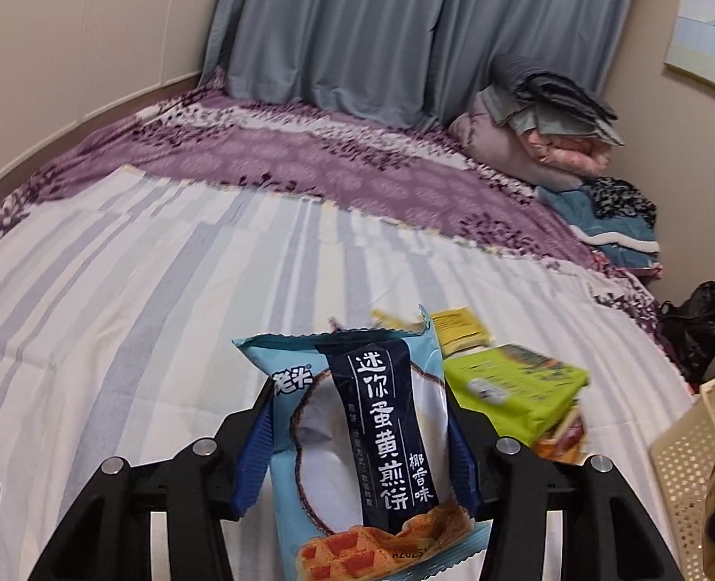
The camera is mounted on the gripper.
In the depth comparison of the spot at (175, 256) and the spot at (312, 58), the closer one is the spot at (175, 256).
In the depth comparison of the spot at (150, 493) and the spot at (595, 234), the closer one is the spot at (150, 493).
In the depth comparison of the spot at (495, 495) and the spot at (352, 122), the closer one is the spot at (495, 495).
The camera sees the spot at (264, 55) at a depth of 1.05 meters.
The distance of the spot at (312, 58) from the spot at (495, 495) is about 1.47 meters.
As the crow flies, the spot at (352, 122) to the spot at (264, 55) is 0.48 meters.
